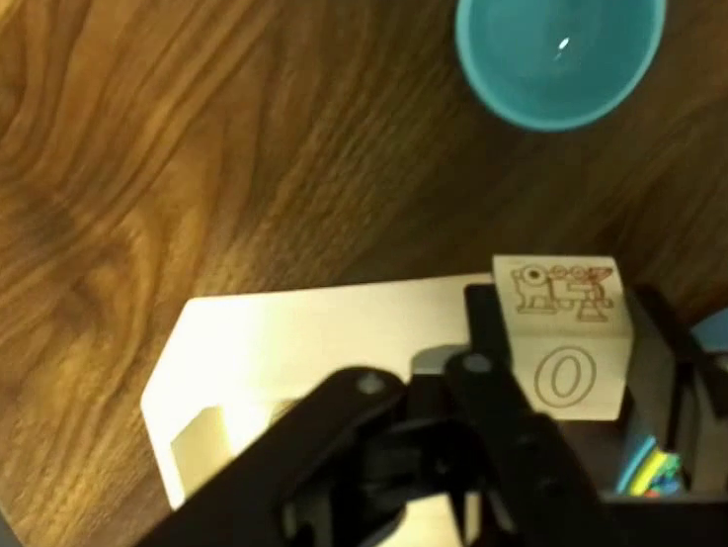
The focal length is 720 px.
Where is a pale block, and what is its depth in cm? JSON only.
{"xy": [561, 293], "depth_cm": 16.6}
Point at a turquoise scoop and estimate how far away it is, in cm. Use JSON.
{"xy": [561, 1], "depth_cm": 22.8}
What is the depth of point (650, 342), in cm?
14.8
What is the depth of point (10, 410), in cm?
30.5
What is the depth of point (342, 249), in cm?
28.0
